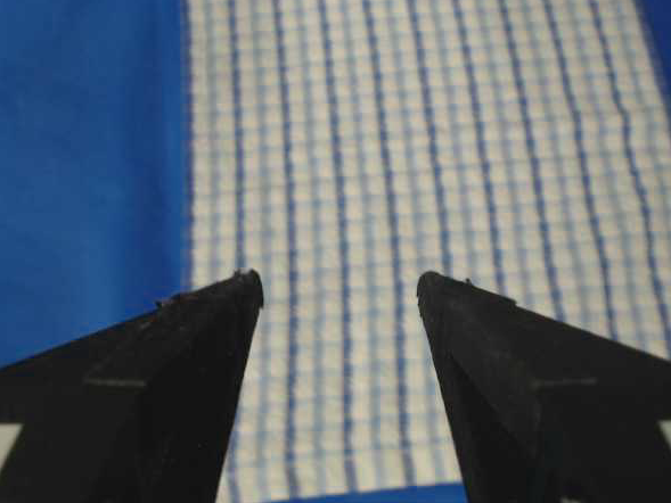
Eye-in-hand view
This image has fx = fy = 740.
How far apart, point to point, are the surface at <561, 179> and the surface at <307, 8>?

18.1 centimetres

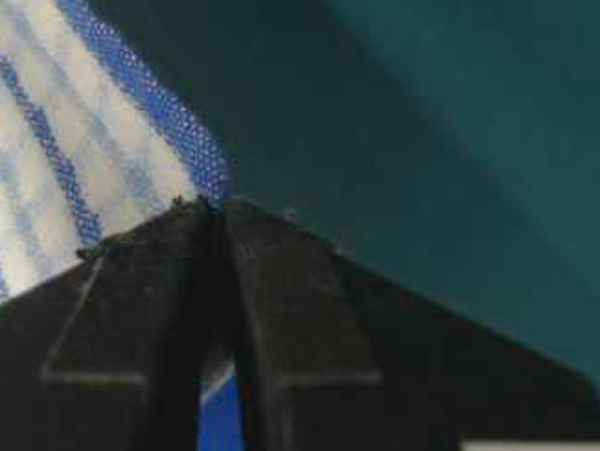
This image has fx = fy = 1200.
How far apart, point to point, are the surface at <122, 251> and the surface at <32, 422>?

4.7 centimetres

